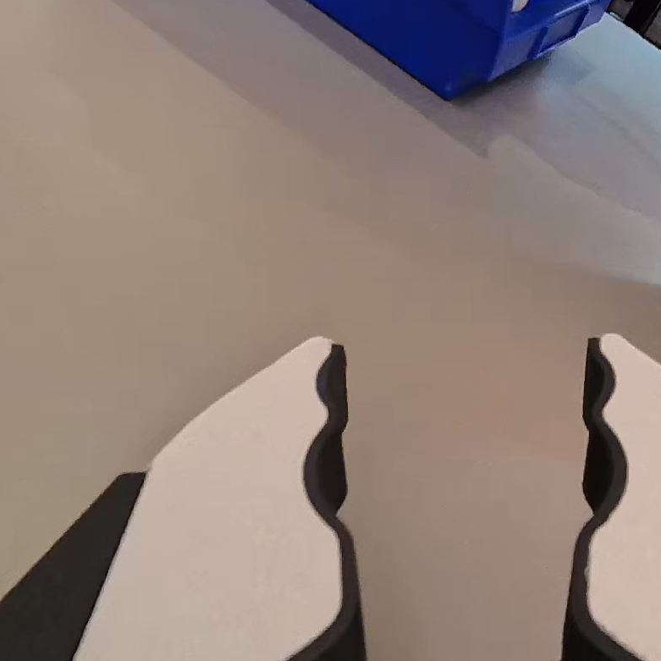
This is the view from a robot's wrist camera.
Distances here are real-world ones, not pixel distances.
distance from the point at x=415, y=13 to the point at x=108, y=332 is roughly 25.7 cm
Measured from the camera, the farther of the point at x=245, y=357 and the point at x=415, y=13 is the point at x=415, y=13.
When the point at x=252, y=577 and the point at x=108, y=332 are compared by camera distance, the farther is the point at x=108, y=332.
